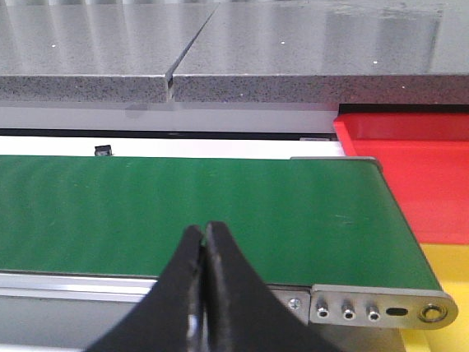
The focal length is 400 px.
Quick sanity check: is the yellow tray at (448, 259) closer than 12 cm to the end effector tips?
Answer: No.
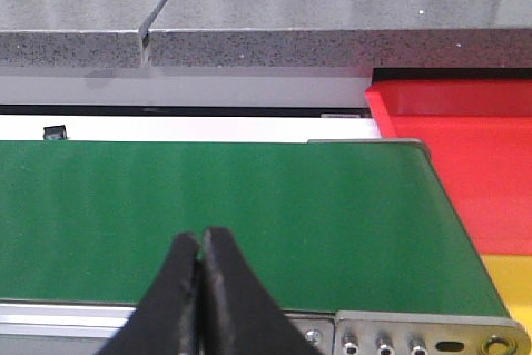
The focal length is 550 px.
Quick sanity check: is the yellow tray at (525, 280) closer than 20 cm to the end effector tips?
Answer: No.
